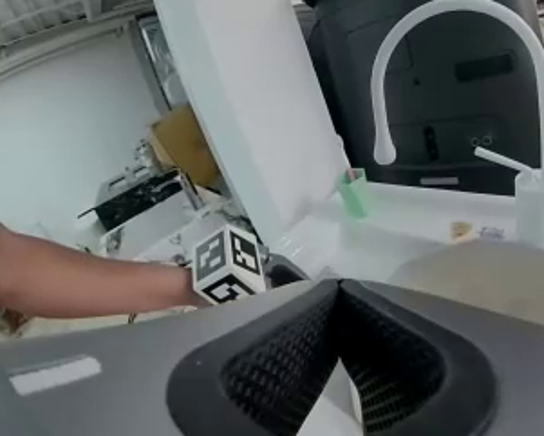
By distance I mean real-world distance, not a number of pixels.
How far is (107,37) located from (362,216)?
420.6cm

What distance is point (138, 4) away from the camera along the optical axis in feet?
8.61

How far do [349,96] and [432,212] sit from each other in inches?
14.81

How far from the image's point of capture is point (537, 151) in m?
0.39

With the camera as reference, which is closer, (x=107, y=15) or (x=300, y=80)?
(x=300, y=80)

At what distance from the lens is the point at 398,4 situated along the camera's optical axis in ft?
1.34

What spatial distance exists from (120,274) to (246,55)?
0.46m

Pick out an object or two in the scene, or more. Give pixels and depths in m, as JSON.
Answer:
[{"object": "pan", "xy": [514, 288], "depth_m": 0.308}]

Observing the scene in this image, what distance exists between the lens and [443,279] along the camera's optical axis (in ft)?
1.24

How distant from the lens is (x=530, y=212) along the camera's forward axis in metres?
0.26

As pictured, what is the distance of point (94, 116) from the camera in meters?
3.33

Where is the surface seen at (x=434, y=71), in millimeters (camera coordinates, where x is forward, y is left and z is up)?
(446, -336, 299)

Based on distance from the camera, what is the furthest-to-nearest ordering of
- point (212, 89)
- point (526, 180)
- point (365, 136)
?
point (365, 136) → point (212, 89) → point (526, 180)

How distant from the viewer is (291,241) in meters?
0.63

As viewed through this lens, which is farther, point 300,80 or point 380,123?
point 300,80

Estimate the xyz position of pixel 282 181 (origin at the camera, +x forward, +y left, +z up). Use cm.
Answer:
(62.8, -2.3, 8.1)

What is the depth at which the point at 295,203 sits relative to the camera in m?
0.66

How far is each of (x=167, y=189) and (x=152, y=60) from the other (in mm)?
1163
